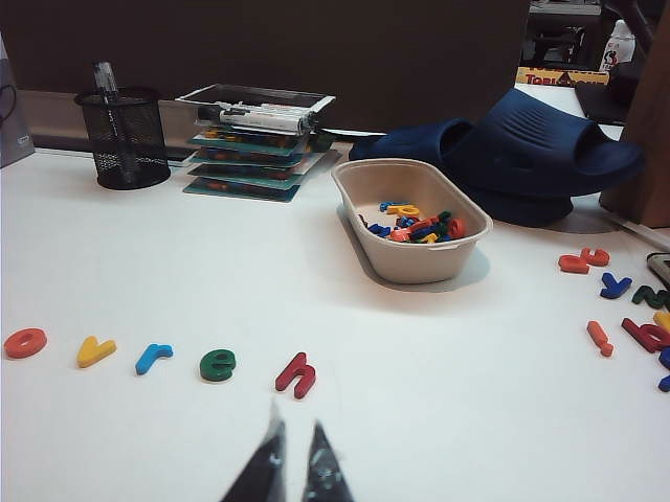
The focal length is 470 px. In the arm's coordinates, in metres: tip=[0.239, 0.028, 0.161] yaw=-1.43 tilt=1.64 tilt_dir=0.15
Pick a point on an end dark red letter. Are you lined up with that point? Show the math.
End dark red letter: pixel (296, 374)
Going straight down, the gripper lands: below the image
Offset right in the image ≈ -0.022 m
Offset up in the image ≈ 0.168 m
Image right, in the arm's axes = (cos(yaw), sin(yaw)) = (cos(-1.43), sin(-1.43)) = (0.140, -0.990)
Image up, in the arm's axes = (-sin(yaw), cos(yaw)) = (0.990, 0.140)
Move = offset right × image right + offset up × image up = -0.022 × (0.140, -0.990) + 0.168 × (0.990, 0.140) = (0.163, 0.045) m
New position = tip + move = (0.239, 0.028) + (0.163, 0.045) = (0.402, 0.073) m
Distance to move = √(0.163² + 0.045²) = 0.169 m
Lined up (within 0.02 m)? 0.169 ≥ 0.02, so no
